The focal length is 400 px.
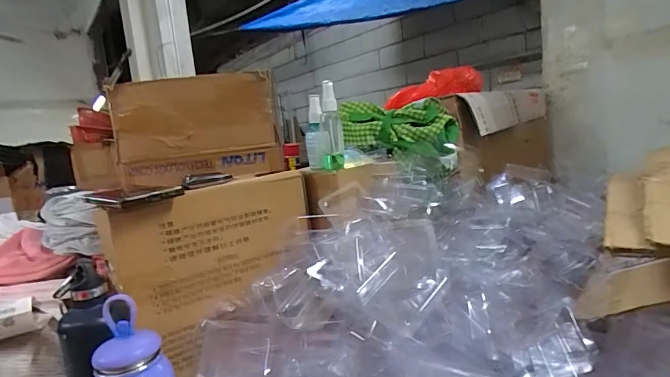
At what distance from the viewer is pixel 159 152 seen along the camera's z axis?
2.708 ft

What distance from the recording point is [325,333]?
0.50 m

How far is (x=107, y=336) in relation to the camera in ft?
1.33

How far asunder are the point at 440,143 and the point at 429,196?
113mm

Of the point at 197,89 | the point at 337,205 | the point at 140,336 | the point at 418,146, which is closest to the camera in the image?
the point at 140,336

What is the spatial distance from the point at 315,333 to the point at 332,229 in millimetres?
133

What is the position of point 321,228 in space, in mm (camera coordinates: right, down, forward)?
(-18, 54, 543)

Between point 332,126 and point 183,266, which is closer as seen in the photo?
point 183,266

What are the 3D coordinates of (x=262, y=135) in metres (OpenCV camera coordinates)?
(-0.149, -0.110, 0.831)

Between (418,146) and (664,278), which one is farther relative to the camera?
(418,146)

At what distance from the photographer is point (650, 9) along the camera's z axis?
0.78 meters

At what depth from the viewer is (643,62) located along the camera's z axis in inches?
32.27

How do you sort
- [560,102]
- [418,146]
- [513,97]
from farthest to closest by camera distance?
[560,102], [513,97], [418,146]

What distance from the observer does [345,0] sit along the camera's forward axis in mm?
2524

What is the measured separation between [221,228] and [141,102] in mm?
377

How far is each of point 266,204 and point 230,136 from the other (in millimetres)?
280

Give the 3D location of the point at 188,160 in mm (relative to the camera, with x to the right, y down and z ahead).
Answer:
(-303, -57, 832)

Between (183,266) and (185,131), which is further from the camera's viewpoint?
(185,131)

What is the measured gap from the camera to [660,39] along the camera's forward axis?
0.80 metres

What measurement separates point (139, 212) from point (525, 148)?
76.3cm

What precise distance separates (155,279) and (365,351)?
0.938 ft

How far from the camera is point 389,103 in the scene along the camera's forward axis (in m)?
0.87

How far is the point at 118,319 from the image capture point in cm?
39.4
